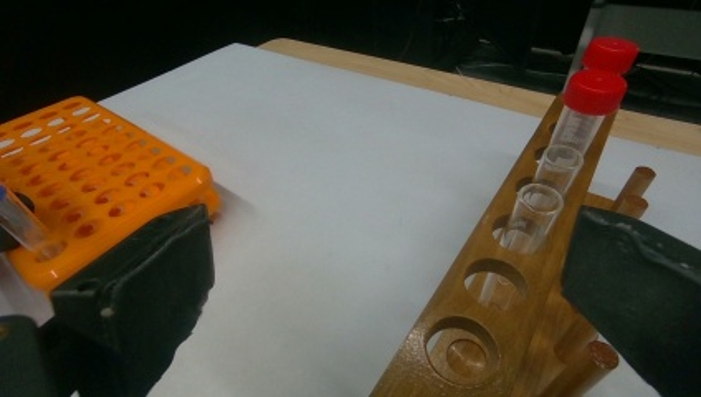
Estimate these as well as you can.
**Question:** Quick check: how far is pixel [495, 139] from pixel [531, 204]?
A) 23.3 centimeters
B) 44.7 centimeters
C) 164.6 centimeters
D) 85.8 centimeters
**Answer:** A

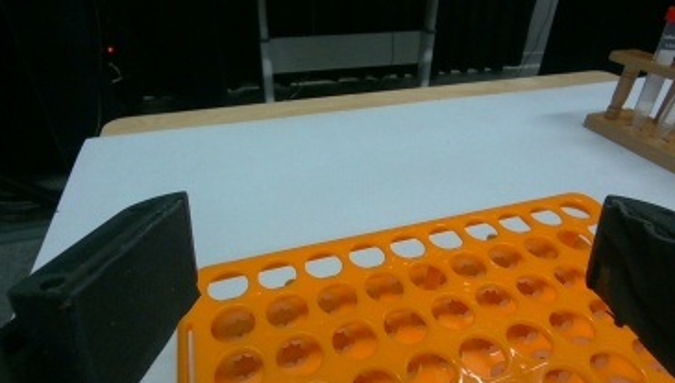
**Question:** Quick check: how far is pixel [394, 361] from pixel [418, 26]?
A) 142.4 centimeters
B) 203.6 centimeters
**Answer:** B

